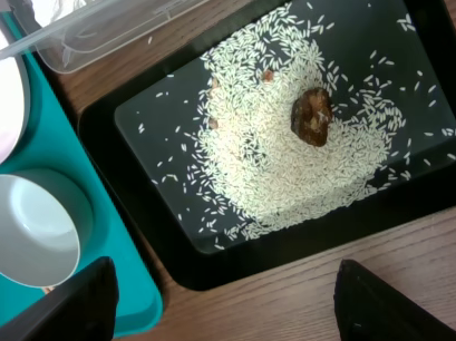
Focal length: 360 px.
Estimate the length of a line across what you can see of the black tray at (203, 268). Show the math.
Actual span ≈ 19.4 cm
Edge pixels: (238, 13), (334, 245)
Span in pixels = sqrt((334 - 238)^2 + (245 - 13)^2) = 251 px
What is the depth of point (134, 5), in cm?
27.6
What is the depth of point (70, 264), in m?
0.351
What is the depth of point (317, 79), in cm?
27.6
